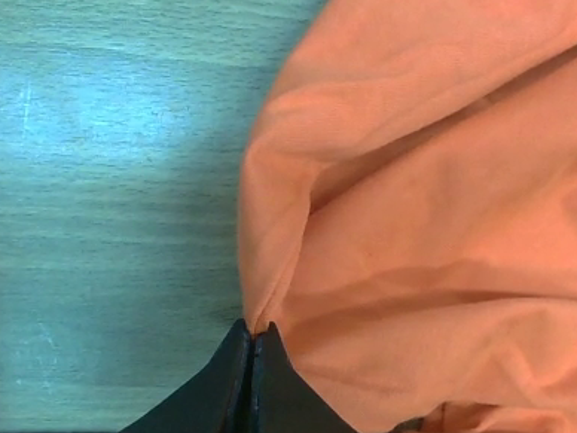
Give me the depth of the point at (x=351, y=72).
Maybe 17.5 cm.
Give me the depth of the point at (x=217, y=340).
Maybe 18.8 cm.
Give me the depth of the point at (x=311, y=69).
Maybe 17.4 cm.
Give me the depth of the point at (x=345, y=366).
Maybe 18.2 cm.
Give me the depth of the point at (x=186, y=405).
Maybe 8.9 cm.
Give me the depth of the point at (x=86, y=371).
Maybe 18.2 cm.
